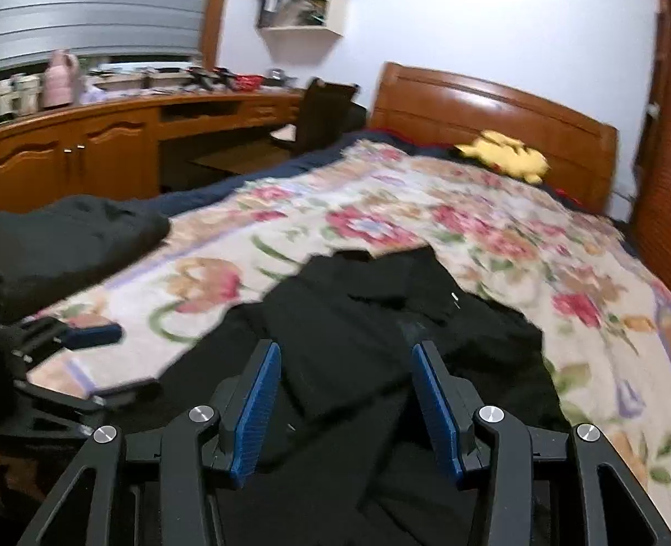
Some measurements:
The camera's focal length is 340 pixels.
Taking depth into account, what's the distance between the spot at x=448, y=57 and the spot at x=234, y=389? Give it in m.
Between the spot at x=448, y=57 and the spot at x=234, y=389, the distance is 2.04 m.
Is the spot at x=234, y=389 or is the spot at x=448, y=57 the farther one from the camera?
Between the spot at x=448, y=57 and the spot at x=234, y=389, the one that lies farther from the camera is the spot at x=448, y=57.
The spot at x=479, y=94 further away than the spot at x=108, y=148? (Y/N)
Y.
Not the pixel distance, the real one: how far is the spot at x=183, y=155 from the spot at x=108, y=148? Give it in m.
The spot at x=108, y=148 lies at a distance from the spot at x=183, y=155 of about 0.48 m.
Tell which is farther away: the spot at x=393, y=101 or the spot at x=183, y=155.
Depth comparison of the spot at x=393, y=101 and the spot at x=183, y=155: the farther is the spot at x=393, y=101.
Guess how far the spot at x=394, y=94 is from the lens. Give it in m.
The camera sees the spot at x=394, y=94 at a depth of 1.74 m.
Compute the norm of the vector from the spot at x=394, y=94 to the spot at x=393, y=101. Give it in m.
The spot at x=393, y=101 lies at a distance from the spot at x=394, y=94 of about 0.04 m.
